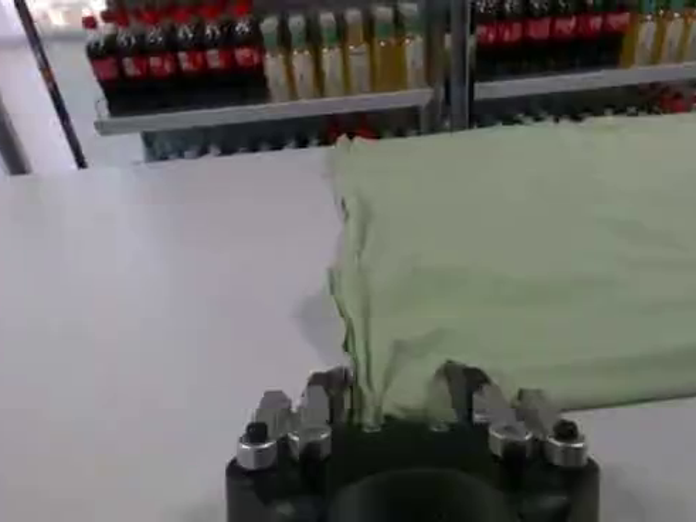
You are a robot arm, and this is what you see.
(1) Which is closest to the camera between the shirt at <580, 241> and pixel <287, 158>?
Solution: The shirt at <580, 241>, by the look of it.
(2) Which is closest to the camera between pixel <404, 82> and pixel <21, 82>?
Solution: Pixel <404, 82>, by the look of it.
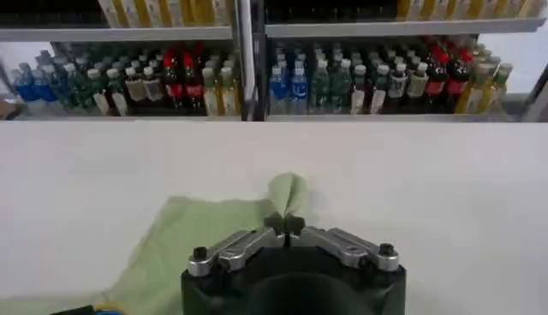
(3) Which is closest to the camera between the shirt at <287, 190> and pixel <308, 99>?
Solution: The shirt at <287, 190>, by the look of it.
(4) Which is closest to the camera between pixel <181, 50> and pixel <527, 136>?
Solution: Pixel <527, 136>, by the look of it.
